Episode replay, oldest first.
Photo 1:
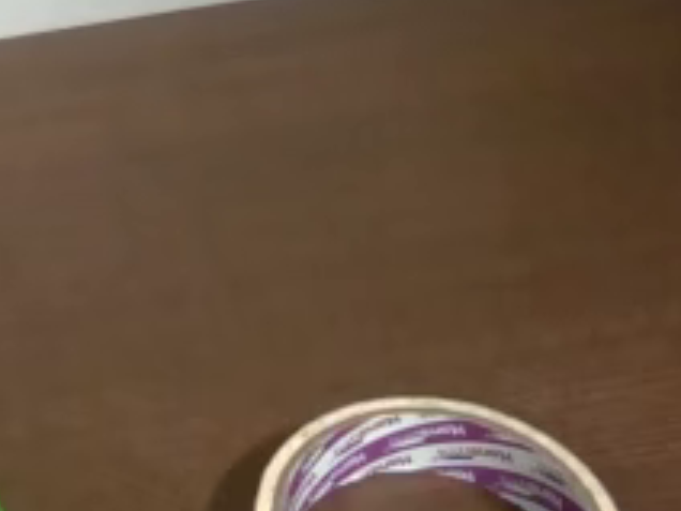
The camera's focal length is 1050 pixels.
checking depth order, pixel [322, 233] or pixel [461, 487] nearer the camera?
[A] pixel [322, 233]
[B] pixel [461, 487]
B
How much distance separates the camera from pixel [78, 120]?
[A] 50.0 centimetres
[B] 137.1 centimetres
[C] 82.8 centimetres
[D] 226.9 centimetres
A
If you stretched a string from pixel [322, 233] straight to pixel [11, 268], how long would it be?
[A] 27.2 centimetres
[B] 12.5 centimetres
B
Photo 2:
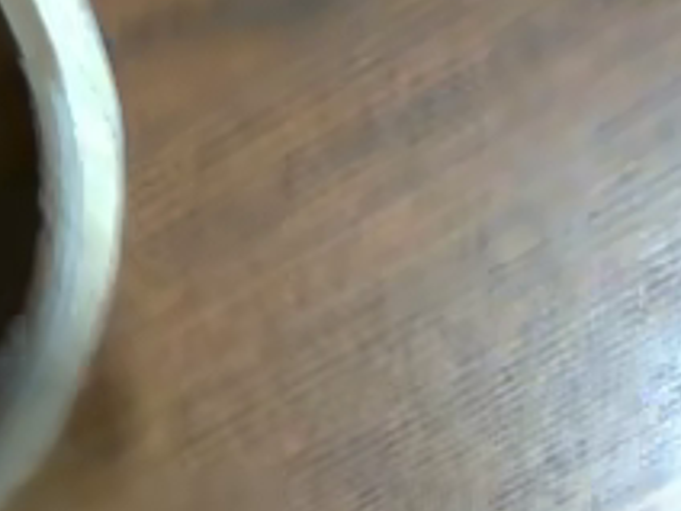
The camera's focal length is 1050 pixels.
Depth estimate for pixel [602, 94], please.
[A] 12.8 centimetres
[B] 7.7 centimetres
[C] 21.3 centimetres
A
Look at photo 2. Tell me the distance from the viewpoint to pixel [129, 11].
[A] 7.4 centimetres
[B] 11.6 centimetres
B
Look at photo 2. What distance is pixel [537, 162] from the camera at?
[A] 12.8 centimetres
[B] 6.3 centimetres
A
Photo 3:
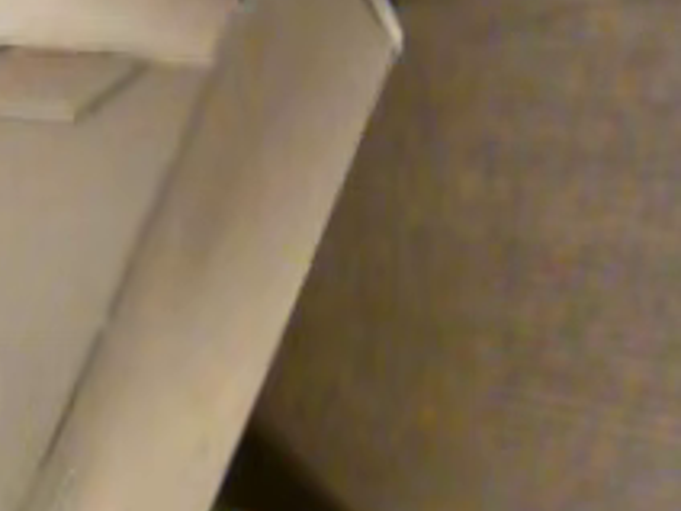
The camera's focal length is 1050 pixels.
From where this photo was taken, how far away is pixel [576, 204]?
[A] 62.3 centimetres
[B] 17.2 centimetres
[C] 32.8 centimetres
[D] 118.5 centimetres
B
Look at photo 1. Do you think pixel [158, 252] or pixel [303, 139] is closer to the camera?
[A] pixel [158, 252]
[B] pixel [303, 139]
A
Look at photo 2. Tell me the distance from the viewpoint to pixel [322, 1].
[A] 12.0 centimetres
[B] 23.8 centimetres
A
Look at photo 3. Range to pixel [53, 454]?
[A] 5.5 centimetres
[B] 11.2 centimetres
B
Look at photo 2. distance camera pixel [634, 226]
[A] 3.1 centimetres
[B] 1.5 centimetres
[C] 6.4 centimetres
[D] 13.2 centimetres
D
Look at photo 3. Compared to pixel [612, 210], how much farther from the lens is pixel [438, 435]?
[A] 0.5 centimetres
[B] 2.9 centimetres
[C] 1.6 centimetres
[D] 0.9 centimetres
B
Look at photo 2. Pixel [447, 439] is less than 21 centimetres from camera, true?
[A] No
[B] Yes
B
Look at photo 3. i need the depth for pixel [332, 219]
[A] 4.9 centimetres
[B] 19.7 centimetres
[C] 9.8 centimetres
B
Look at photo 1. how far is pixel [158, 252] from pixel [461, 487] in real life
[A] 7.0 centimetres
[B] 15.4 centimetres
B
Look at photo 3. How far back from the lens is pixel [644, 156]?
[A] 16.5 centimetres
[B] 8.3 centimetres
A
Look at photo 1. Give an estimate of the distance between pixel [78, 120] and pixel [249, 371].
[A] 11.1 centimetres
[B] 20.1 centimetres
B
